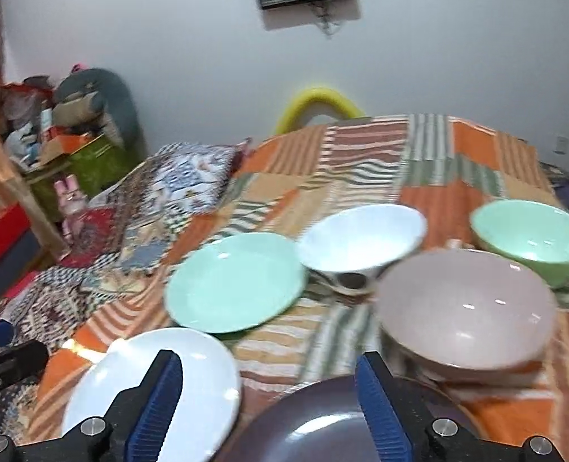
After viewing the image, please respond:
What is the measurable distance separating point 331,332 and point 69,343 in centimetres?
38.3

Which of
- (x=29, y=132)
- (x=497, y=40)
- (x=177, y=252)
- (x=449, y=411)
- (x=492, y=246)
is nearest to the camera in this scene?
(x=449, y=411)

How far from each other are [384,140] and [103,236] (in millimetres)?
769

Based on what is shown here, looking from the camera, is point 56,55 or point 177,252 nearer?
point 177,252

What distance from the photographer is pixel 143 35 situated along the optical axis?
141.7cm

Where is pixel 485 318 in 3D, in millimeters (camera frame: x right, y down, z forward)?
(182, 72, 269)

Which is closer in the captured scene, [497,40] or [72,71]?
[497,40]

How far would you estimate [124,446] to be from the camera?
0.06 m

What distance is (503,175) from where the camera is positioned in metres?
0.56

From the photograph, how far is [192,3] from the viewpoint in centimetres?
131.7

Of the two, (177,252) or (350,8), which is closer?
(177,252)

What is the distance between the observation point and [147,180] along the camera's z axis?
2.969 feet

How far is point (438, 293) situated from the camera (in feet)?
0.99

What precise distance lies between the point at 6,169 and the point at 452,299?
1.87m

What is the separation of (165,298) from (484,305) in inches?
15.14

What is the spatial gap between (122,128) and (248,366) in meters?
1.56

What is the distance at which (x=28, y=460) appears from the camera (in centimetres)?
5.4

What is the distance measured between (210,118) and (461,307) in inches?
62.26

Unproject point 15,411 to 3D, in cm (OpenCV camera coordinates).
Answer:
(-48.6, 30.9, 42.3)

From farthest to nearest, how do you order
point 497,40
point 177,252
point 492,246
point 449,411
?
1. point 497,40
2. point 177,252
3. point 492,246
4. point 449,411

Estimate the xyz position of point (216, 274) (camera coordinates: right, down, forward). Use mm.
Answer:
(-92, 58, 464)

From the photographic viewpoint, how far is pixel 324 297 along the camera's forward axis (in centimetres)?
37.6

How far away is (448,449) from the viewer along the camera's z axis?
0.06 metres
